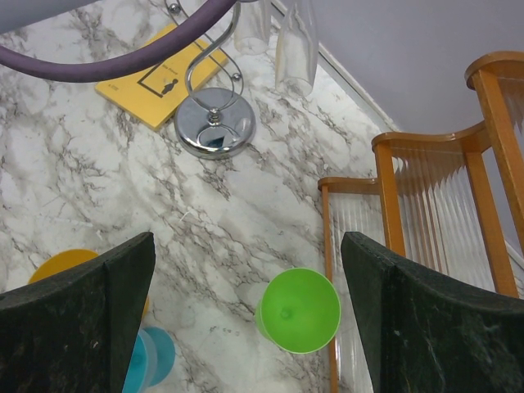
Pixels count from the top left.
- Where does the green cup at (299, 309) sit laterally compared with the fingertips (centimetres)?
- Around 5.3 centimetres to the right.
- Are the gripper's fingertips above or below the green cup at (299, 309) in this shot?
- The gripper's fingertips appear above the green cup at (299, 309) in the shot.
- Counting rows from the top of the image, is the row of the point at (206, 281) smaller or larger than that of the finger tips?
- The row number is larger for the point at (206, 281).
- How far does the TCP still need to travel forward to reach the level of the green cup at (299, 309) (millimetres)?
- The green cup at (299, 309): 67 millimetres.
